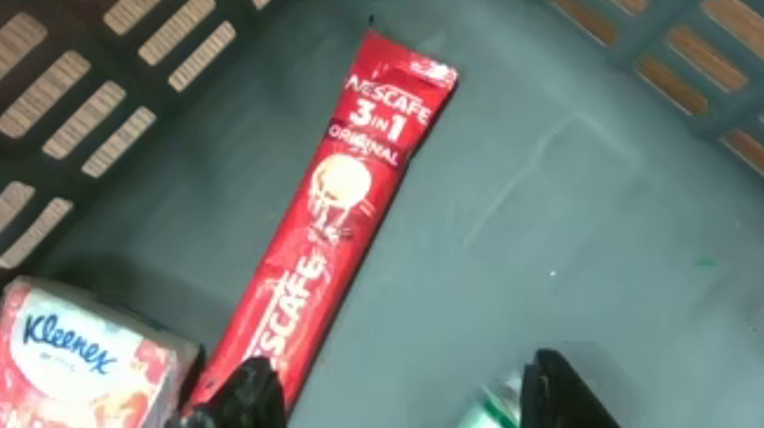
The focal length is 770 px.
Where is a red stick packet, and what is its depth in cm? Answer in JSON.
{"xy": [398, 85], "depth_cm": 24.7}
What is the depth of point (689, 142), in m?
0.244
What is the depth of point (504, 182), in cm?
24.9
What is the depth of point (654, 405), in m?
0.237
